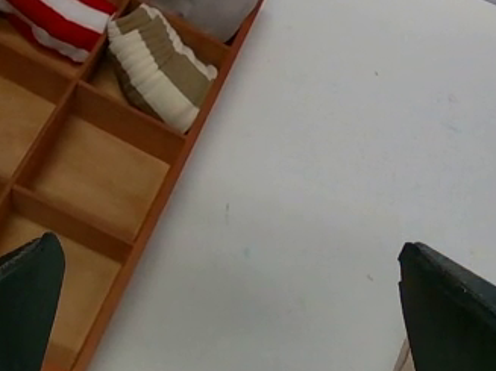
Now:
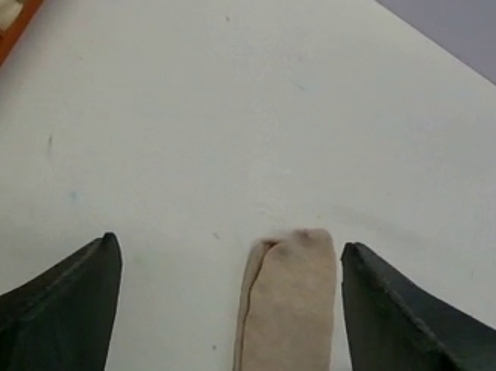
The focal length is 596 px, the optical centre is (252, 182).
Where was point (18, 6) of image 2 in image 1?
[196, 110]
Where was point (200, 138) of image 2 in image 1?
[354, 190]
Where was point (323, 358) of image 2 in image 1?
out of view
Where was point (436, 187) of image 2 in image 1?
out of view
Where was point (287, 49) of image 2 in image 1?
[438, 91]
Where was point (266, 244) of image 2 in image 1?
hidden
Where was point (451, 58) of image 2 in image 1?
out of view
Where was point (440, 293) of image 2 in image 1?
out of view
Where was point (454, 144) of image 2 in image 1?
out of view
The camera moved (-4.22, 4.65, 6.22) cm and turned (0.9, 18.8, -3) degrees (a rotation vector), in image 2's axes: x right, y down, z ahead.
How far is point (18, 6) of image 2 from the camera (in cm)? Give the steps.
Match in image 1: (196, 110)
Lens distortion: small
Corrected for the turn = (196, 110) rotated by (-0.9, -18.8, 3) degrees = (-11, 105)
Shift in y = 105 - 6 = 99 px
Pixels from centre = 105 - 182 = -77 px
Depth = (focal length · move down - pixels from centre · move ahead) / shift = (596 · 4.65 - (-77) · 6.22) / 99 = (2771.4 - (-478.94)) / 99 = 3250.34 / 99 = 32.8 cm
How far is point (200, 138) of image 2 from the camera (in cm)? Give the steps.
Match in image 1: (354, 190)
Lens distortion: small
Corrected for the turn = (354, 190) rotated by (-0.9, -18.8, 3) degrees = (156, 200)
Shift in y = 200 - 138 = 62 px
Pixels from centre = 200 - 182 = 18 px
Depth = (focal length · move down - pixels from centre · move ahead) / shift = (596 · 4.65 - 18 · 6.22) / 62 = (2771.4 - 111.96) / 62 = 2659.44 / 62 = 42.9 cm
